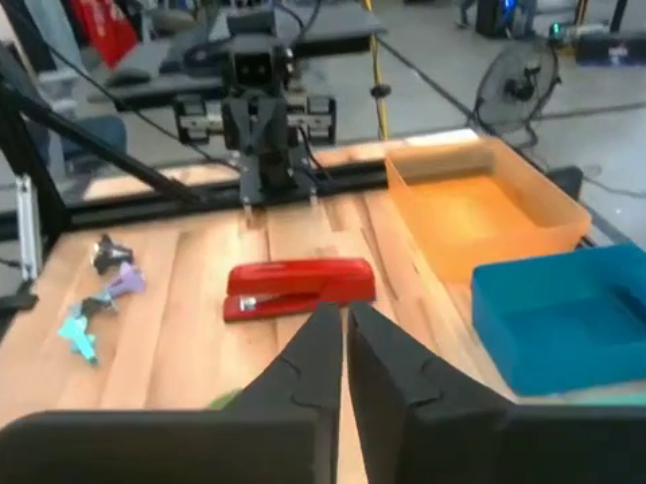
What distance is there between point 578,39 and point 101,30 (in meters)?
3.938

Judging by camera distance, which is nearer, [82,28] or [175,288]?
[175,288]

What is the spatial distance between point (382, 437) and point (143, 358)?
464 millimetres

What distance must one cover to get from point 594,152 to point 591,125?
401 millimetres

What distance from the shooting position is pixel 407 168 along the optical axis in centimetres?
71.2

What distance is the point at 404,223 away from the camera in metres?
0.650

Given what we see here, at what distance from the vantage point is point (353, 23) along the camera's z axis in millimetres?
1147

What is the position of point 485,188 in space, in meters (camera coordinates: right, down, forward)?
(0.259, -0.085, 0.711)

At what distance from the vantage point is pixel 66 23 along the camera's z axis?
11.830 ft

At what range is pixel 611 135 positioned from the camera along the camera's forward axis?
9.000 ft

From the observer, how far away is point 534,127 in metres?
2.925

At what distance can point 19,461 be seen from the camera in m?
0.034

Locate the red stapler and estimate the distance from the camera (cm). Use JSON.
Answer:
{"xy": [300, 288], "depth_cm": 49.9}

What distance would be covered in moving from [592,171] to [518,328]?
2.341m

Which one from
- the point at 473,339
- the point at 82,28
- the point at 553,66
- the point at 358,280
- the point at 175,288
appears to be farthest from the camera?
the point at 82,28

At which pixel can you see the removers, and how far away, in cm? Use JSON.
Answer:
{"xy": [102, 299], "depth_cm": 53.5}

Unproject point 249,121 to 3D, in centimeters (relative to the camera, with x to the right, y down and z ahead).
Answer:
(-7.9, -12.9, 46.6)

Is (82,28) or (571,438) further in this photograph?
(82,28)

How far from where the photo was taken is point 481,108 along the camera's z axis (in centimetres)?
275.8
